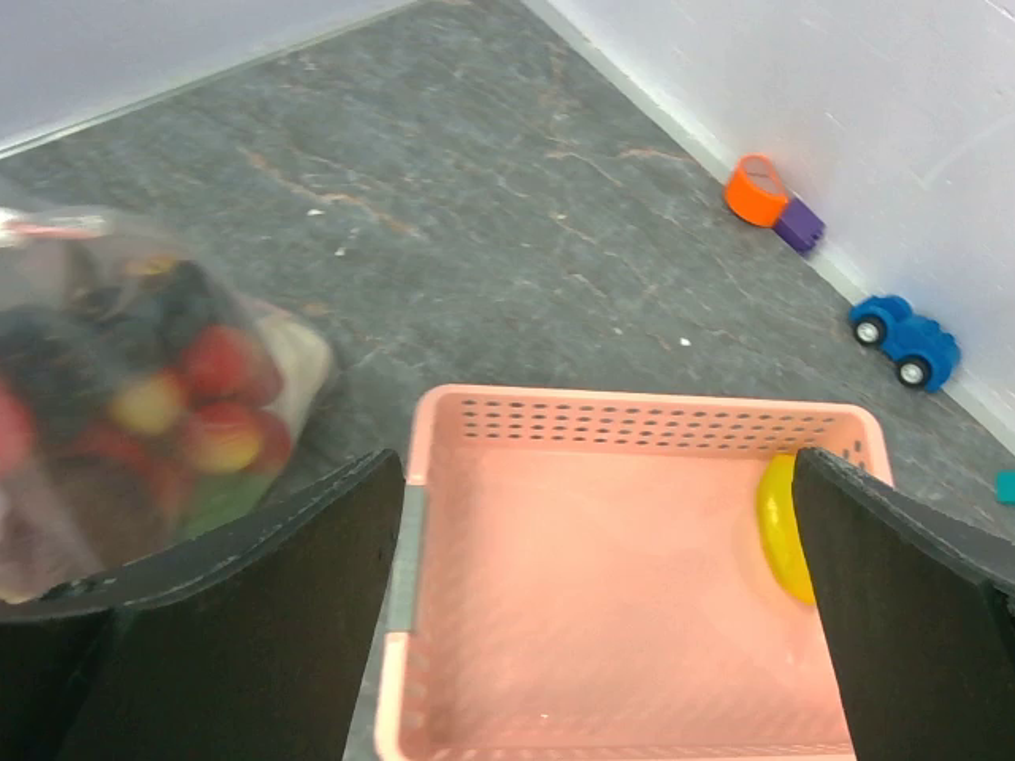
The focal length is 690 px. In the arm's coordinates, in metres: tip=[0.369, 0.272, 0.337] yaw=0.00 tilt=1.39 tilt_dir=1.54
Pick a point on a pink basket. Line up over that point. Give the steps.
Pink basket: pixel (600, 634)
Spot straight below the gripper: (525, 656)
Gap right in the picture ≈ 0.047 m
Gap up in the picture ≈ 0.014 m
Picture right, in the arm's axes = (cos(yaw), sin(yaw)) = (cos(0.00), sin(0.00)) = (1.000, 0.000)
Picture up, in the arm's axes = (-sin(yaw), cos(yaw)) = (0.000, 1.000)
Move = gap right * picture right + gap up * picture up = 0.047 * (1.000, 0.000) + 0.014 * (0.000, 1.000) = (0.047, 0.014) m
Goal = tip + move = (0.369, 0.272) + (0.047, 0.014) = (0.416, 0.286) m
Distance to move = sqrt(0.047^2 + 0.014^2) = 0.049 m
Lined up already (within 0.02 m)? 0.049 >= 0.02, so no
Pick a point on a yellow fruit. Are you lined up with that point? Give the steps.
Yellow fruit: pixel (777, 523)
Spot straight below the gripper: (525, 656)
Gap right in the picture ≈ 0.158 m
Gap up in the picture ≈ 0.078 m
Picture right, in the arm's axes = (cos(yaw), sin(yaw)) = (cos(0.00), sin(0.00)) = (1.000, 0.000)
Picture up, in the arm's axes = (-sin(yaw), cos(yaw)) = (0.000, 1.000)
Move = gap right * picture right + gap up * picture up = 0.158 * (1.000, 0.000) + 0.078 * (0.000, 1.000) = (0.158, 0.078) m
Goal = tip + move = (0.369, 0.272) + (0.158, 0.078) = (0.527, 0.350) m
Distance to move = sqrt(0.158^2 + 0.078^2) = 0.176 m
Lined up (within 0.02 m)? 0.176 >= 0.02, so no
